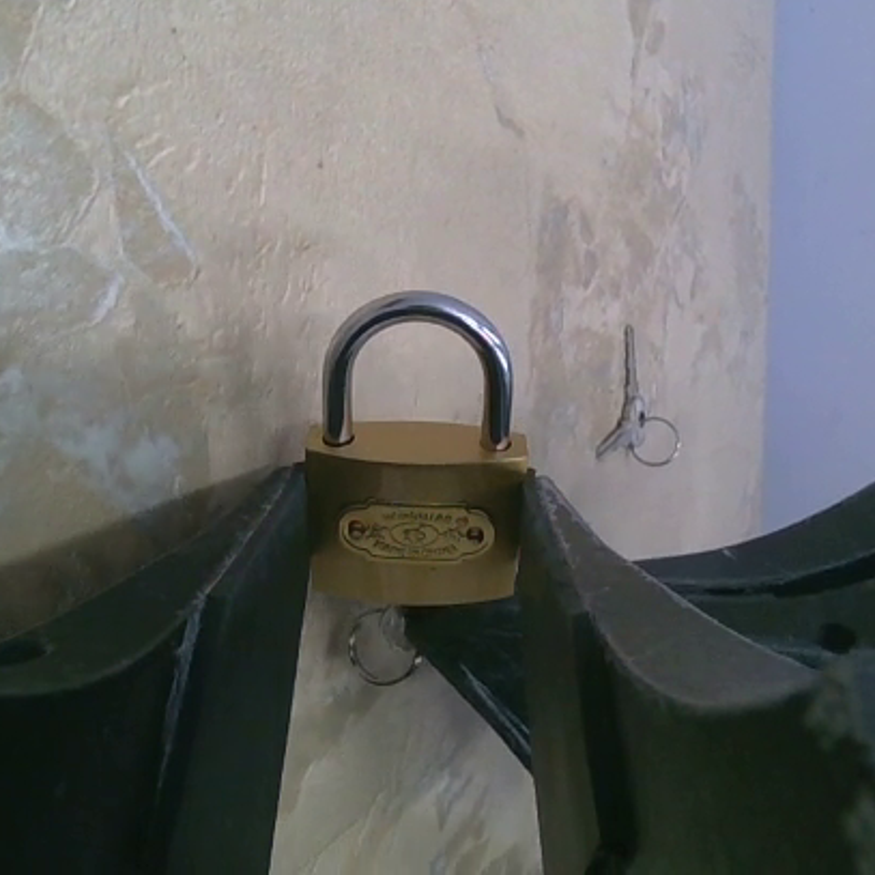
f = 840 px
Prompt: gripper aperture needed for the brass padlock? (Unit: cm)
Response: Around 3.7 cm.

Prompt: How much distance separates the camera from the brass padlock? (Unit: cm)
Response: Around 14.0 cm.

